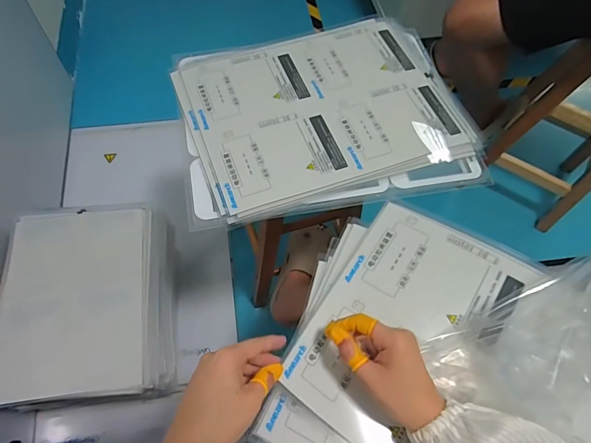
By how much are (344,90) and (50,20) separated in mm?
1241

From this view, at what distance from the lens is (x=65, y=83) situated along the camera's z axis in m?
1.30

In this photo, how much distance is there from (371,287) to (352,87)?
1.067 ft

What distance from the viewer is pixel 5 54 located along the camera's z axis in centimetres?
93.1

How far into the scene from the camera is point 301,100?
60.4cm

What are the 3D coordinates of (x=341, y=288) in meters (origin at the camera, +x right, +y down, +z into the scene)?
(0.055, 0.081, 0.481)

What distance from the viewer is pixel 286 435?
41.0 centimetres

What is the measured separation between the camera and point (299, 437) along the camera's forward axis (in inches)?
16.13

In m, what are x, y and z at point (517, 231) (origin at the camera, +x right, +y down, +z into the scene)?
(0.753, 0.032, 1.396)

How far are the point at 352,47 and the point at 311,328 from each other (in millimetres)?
475

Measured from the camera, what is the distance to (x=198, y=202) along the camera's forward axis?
523mm

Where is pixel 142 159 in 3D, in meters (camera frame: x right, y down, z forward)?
(-0.540, -0.219, 1.314)

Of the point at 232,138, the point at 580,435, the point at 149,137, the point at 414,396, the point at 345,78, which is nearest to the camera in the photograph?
the point at 414,396

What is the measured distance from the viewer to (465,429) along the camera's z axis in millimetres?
349

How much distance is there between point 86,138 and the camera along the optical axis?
4.278ft

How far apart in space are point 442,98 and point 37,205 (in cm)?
103.4

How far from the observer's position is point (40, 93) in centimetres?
110.9

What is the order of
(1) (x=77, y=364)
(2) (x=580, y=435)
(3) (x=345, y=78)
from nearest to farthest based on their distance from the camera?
1. (2) (x=580, y=435)
2. (3) (x=345, y=78)
3. (1) (x=77, y=364)

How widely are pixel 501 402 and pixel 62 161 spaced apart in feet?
4.35

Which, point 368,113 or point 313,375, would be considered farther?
point 368,113

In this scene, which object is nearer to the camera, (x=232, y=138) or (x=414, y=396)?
(x=414, y=396)

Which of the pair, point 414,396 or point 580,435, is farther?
point 580,435

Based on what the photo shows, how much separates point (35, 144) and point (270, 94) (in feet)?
2.70
